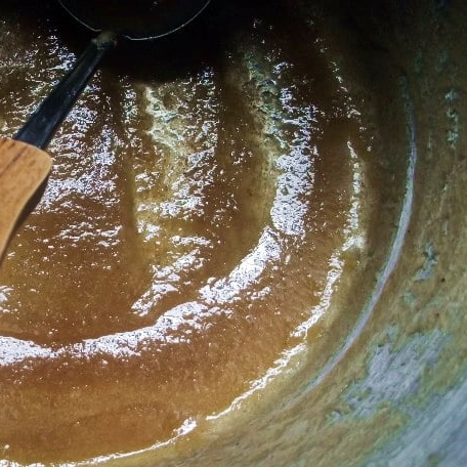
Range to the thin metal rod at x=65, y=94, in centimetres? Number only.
47.8

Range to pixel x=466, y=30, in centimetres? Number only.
53.4

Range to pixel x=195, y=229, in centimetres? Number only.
60.2

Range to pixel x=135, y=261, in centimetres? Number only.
59.3

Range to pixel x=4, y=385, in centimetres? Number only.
57.5

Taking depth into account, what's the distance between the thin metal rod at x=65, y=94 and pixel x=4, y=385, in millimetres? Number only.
196

